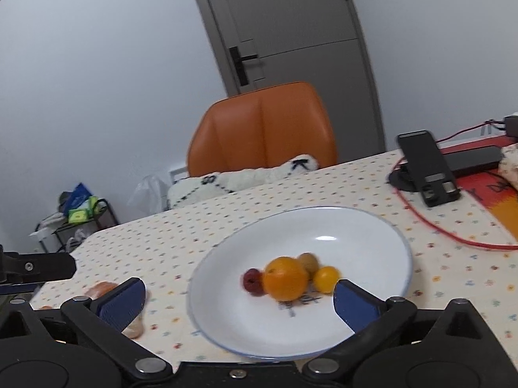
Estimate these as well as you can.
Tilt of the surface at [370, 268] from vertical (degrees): 60°
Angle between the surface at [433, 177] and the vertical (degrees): 51°
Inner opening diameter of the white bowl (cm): 19.2 centimeters
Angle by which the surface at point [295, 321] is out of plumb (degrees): 90°
